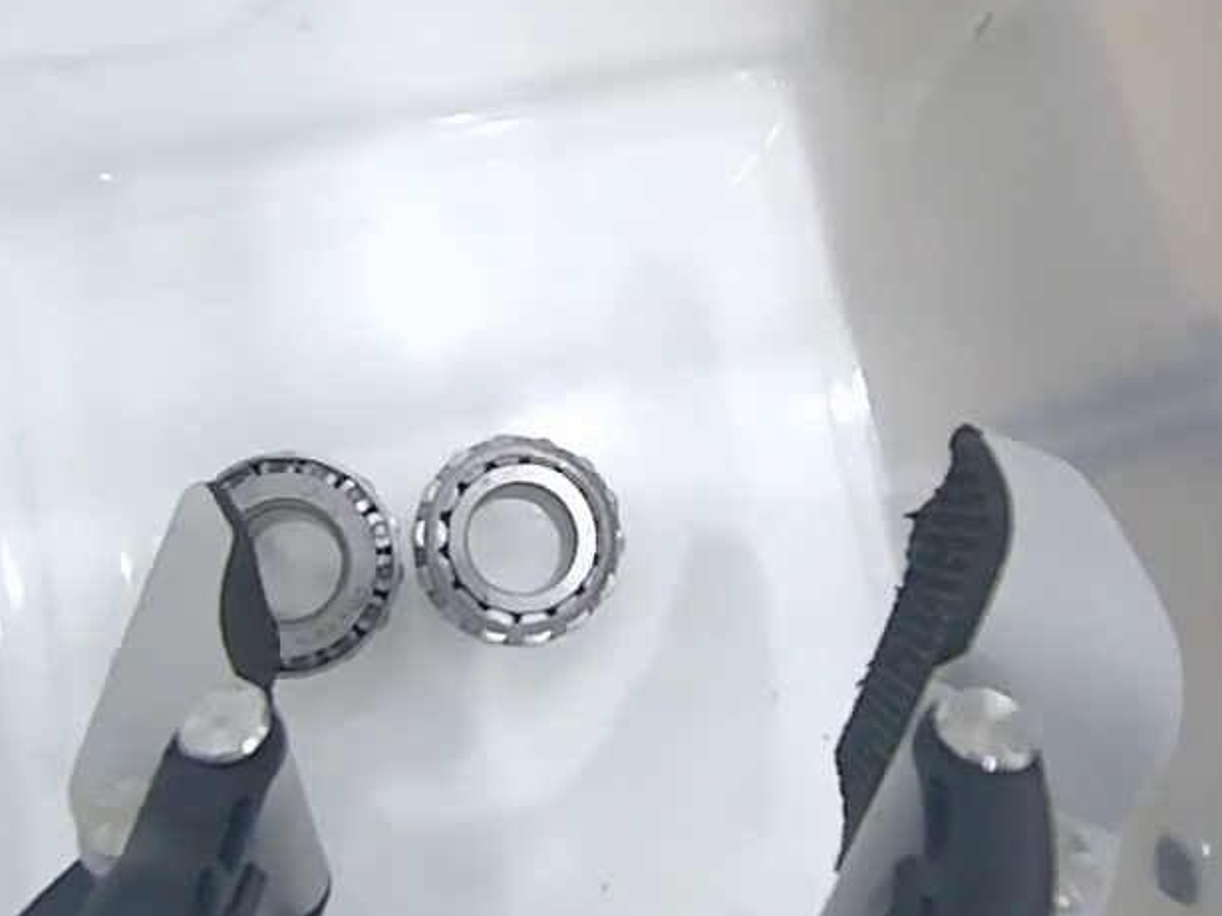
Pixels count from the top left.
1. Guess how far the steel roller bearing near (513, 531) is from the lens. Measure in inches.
6.9
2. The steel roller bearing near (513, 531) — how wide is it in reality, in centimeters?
3.6
